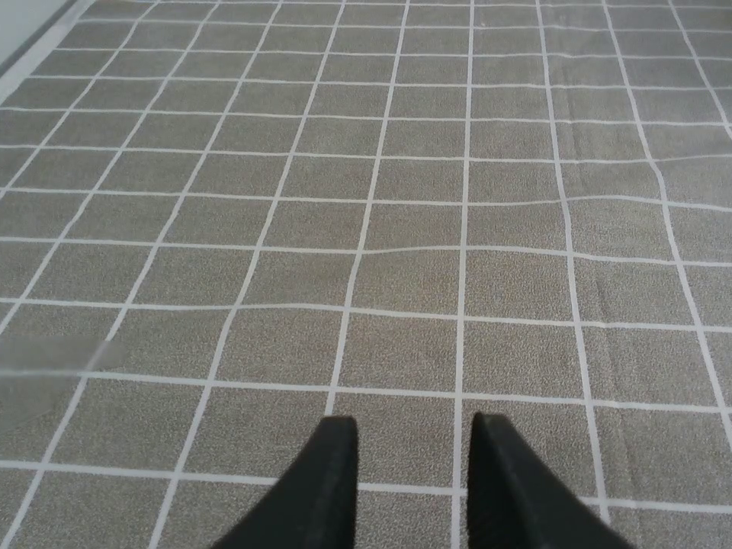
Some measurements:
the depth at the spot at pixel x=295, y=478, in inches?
It's about 3.6in away.
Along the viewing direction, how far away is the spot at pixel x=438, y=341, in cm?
Roughly 27.5cm from the viewpoint.
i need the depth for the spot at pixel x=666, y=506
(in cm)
About 22.0cm from the camera.
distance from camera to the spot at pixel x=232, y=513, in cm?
Roughly 22.8cm from the viewpoint.
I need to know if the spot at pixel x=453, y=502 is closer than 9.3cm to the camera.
no
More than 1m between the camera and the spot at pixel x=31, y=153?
no
